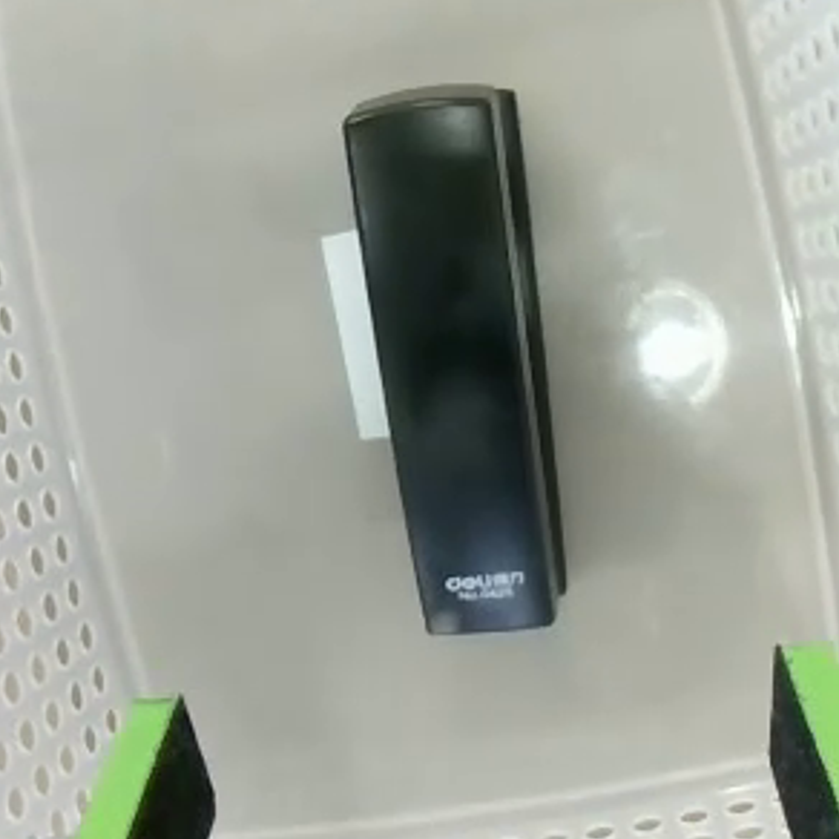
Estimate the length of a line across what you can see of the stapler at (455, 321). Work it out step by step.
Real span ~ 11.0 cm
Edges: (424, 89), (497, 630)
Span in the image = sqrt((497 - 424)**2 + (630 - 89)**2) = 546 px
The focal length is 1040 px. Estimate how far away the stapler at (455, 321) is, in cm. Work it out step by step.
Depth = focal length * real span / span in the image = 1040 * 11.0 / 546 = 21.0 cm
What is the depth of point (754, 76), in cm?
22.5
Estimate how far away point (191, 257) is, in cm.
25.2
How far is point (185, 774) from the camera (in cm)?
13.0
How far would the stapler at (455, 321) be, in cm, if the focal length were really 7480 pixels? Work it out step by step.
Depth = focal length * real span / span in the image = 7480 * 11.0 / 546 = 150.7 cm
